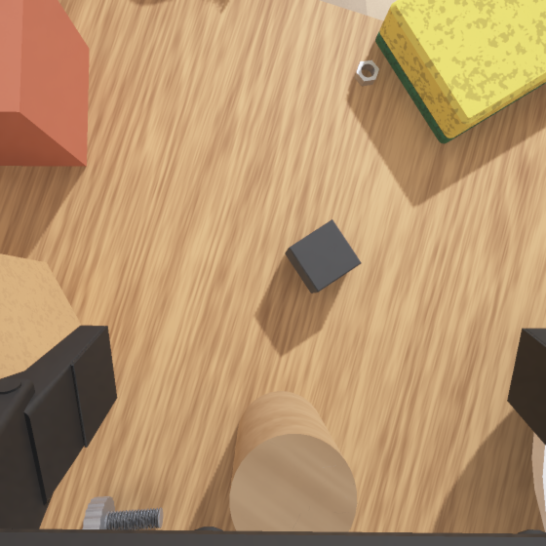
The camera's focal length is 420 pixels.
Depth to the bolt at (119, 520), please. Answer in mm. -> 175 millimetres
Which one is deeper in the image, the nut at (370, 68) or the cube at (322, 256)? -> the nut
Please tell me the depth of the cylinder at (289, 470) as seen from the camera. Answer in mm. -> 130 millimetres
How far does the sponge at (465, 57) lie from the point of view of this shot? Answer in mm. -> 182 millimetres
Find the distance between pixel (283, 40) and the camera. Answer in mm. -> 205 millimetres
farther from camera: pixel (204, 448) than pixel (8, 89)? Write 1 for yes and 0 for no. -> 1
